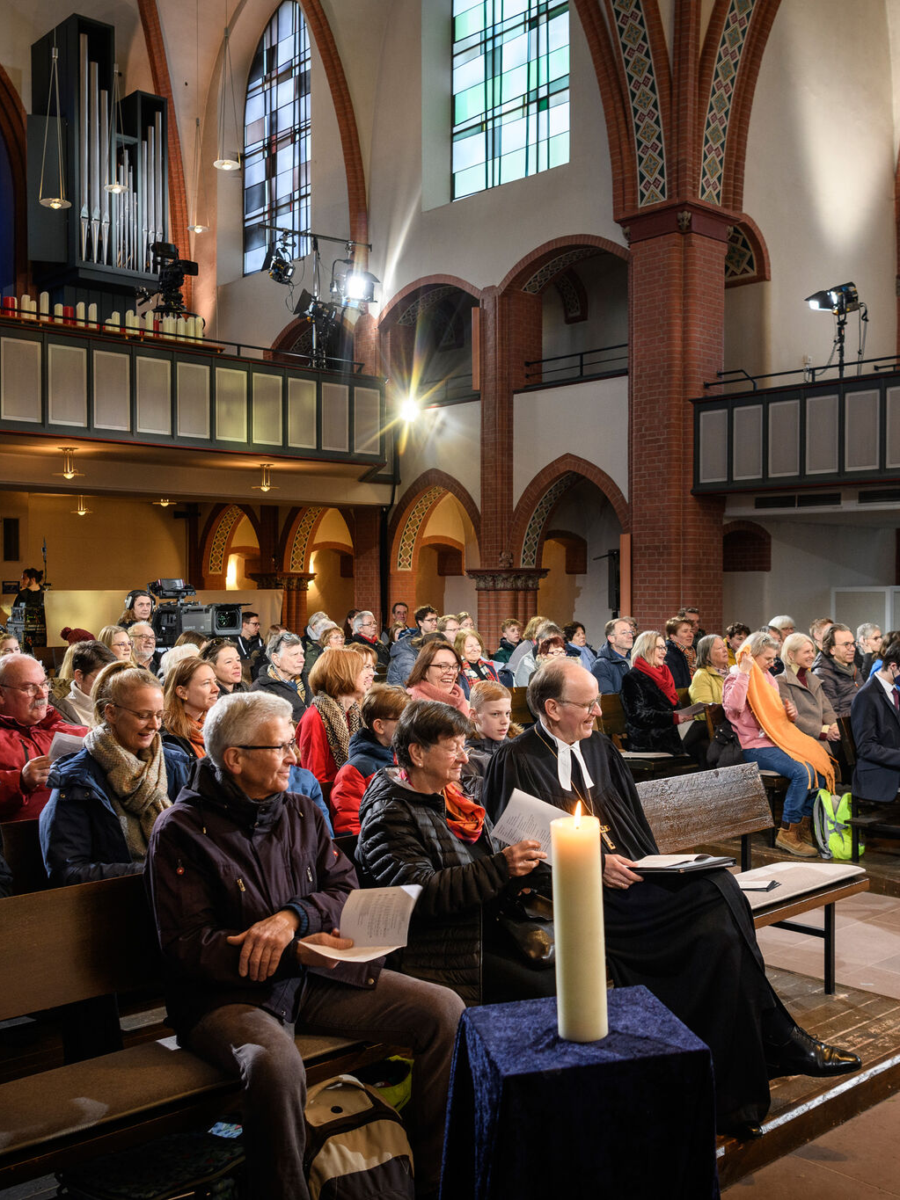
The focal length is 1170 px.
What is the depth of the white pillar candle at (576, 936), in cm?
156.2
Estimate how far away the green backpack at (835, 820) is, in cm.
616.4
